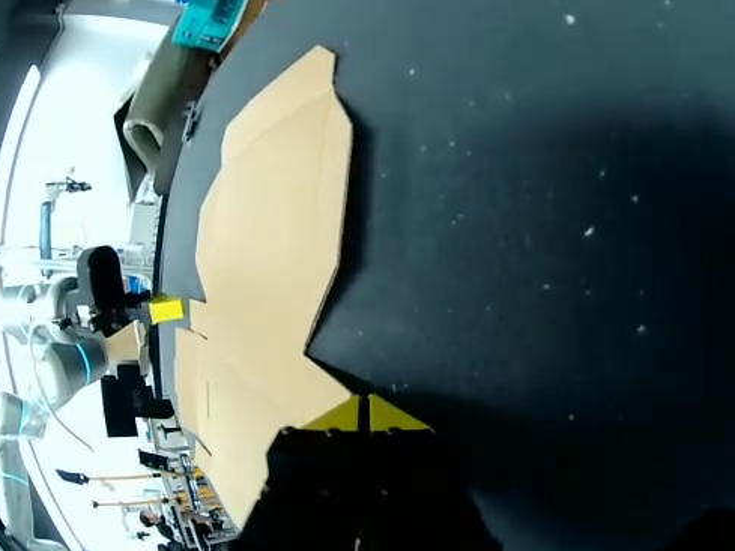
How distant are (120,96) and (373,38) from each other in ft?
11.171

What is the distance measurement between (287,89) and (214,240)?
16.2cm

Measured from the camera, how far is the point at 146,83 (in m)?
1.218

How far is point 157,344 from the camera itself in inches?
46.45

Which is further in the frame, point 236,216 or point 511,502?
point 236,216

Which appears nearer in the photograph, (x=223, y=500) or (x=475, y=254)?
(x=475, y=254)

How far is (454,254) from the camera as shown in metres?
0.093

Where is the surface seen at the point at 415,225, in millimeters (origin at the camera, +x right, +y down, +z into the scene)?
(16, -17, 105)

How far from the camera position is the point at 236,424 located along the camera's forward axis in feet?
0.713

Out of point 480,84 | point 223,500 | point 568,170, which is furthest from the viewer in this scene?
point 223,500

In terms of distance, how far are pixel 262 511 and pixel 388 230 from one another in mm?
97

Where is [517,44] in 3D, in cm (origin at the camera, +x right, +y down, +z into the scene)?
(5.0, -7.7, 7.5)

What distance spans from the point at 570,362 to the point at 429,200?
6.6 centimetres

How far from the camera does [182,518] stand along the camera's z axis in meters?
1.892

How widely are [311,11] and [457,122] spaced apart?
212mm

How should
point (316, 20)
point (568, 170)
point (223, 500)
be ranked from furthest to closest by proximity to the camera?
point (223, 500), point (316, 20), point (568, 170)

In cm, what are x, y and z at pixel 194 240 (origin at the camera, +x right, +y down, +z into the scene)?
(-22.3, -4.5, 36.3)

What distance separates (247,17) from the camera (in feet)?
3.989

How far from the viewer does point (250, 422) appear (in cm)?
19.6

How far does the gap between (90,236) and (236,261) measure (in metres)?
3.071

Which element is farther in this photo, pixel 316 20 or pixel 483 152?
pixel 316 20

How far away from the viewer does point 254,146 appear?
224mm

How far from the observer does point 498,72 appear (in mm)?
82
